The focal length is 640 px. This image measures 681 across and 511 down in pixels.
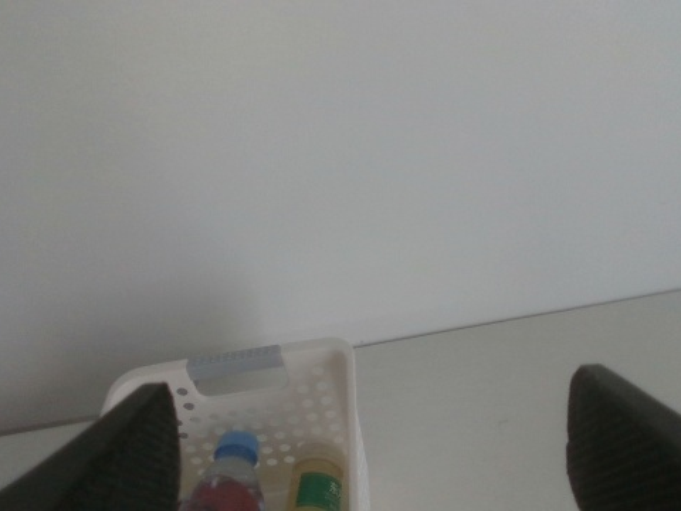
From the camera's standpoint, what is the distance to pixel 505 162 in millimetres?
525

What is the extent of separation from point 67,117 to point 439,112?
0.931 feet

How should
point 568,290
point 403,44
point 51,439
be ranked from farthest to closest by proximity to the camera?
point 51,439 → point 568,290 → point 403,44

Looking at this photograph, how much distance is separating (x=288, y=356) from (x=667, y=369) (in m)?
0.341

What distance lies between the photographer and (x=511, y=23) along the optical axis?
0.449 meters

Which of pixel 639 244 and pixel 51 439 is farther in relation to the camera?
pixel 51 439

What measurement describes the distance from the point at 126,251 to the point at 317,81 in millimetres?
239

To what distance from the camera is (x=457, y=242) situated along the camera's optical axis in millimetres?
581

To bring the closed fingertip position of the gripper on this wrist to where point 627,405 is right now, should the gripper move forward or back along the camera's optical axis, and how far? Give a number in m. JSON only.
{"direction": "back", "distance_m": 0.023}

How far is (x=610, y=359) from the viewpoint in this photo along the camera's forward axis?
0.587 metres

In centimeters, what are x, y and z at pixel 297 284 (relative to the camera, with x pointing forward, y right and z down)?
(61.4, -4.1, 2.8)

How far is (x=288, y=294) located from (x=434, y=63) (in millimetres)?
264

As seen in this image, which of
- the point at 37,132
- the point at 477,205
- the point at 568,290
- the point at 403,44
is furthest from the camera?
the point at 568,290

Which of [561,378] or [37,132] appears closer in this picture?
[37,132]

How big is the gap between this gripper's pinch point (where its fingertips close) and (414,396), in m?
0.504

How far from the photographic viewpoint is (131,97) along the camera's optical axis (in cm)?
48.9

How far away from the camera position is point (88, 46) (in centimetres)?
46.5

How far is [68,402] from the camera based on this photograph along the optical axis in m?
0.717

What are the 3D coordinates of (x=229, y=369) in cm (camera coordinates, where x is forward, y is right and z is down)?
(49.5, -8.5, 8.7)

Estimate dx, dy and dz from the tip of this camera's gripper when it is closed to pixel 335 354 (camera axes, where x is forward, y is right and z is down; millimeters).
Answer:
(359, -12, 44)

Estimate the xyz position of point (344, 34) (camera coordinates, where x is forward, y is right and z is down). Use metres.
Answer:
(0.457, 0.003, -0.157)

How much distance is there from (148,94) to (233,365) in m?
0.213

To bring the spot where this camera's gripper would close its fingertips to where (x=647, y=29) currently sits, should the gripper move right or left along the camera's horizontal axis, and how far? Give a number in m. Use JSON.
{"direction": "right", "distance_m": 0.210}

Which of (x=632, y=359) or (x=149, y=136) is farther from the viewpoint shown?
(x=632, y=359)

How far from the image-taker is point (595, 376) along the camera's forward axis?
4.17 inches

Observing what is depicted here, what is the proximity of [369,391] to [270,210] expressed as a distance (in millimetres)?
204

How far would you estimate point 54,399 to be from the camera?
0.713 m
